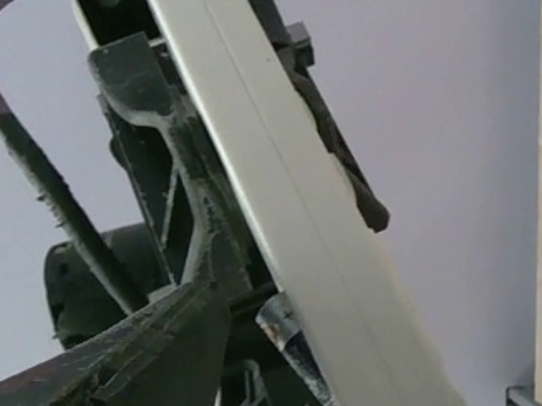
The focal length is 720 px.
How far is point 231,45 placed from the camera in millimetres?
155

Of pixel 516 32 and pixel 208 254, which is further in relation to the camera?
pixel 516 32

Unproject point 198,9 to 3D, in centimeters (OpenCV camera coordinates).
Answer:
(-1.5, -4.2, 16.0)

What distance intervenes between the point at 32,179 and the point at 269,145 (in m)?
0.13

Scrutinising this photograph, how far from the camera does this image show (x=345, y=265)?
13.2cm

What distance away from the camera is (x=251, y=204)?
14.1 cm

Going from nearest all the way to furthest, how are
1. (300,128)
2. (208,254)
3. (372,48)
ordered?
1. (300,128)
2. (208,254)
3. (372,48)

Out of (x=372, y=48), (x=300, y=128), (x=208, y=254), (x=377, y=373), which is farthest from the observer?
(x=372, y=48)

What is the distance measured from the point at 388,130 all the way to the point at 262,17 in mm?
519

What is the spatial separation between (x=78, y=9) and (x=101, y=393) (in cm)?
21.5

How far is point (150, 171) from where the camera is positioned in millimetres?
242

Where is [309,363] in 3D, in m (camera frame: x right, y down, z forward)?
(0.008, 0.030, 0.137)

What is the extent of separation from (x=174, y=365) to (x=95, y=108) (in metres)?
0.63

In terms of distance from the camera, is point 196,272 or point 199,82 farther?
point 196,272

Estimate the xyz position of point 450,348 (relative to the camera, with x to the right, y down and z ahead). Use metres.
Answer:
(0.196, 0.160, 0.765)

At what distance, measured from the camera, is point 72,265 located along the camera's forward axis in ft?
1.05

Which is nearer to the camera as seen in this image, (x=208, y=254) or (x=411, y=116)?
(x=208, y=254)

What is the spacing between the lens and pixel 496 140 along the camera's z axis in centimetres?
75.7

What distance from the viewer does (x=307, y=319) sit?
0.13 meters

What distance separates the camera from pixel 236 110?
149 mm

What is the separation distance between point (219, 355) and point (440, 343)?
657mm

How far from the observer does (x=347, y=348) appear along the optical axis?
12.7 cm

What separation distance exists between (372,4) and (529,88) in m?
0.20
